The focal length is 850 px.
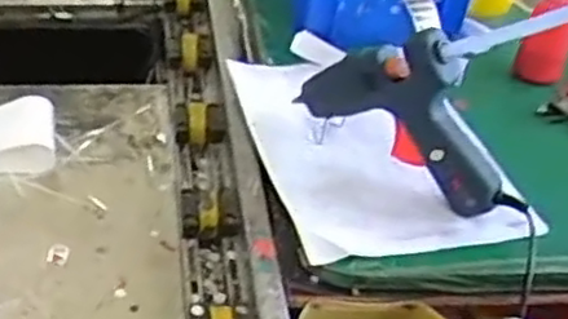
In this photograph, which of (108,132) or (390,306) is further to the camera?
(108,132)

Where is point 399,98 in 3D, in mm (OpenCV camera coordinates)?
(97, -52, 745)

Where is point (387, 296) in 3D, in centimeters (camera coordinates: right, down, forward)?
(8.3, 11.1, 70.0)

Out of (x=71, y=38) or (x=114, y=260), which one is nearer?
(x=114, y=260)

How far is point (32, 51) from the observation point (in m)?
1.314

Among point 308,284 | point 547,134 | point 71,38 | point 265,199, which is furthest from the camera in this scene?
point 71,38

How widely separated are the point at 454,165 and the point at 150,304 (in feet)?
0.958

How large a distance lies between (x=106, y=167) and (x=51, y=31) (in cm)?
45.2

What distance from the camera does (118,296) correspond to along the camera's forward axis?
76.7 centimetres

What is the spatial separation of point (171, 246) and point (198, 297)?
4.28 inches

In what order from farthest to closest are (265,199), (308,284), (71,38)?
1. (71,38)
2. (265,199)
3. (308,284)

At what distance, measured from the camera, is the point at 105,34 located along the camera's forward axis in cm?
128.8

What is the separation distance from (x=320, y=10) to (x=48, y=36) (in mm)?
549

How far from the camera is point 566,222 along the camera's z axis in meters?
0.744

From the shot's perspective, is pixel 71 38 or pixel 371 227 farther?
pixel 71 38

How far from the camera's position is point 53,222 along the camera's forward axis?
0.838 metres

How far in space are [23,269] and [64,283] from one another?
0.043 m

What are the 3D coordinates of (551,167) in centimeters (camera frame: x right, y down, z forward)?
(24.1, 0.7, 80.5)

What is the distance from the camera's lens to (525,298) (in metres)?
0.715

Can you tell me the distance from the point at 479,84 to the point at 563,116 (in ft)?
0.309

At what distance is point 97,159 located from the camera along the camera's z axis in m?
0.927

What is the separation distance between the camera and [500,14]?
1072mm

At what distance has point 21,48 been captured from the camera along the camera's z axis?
51.50 inches
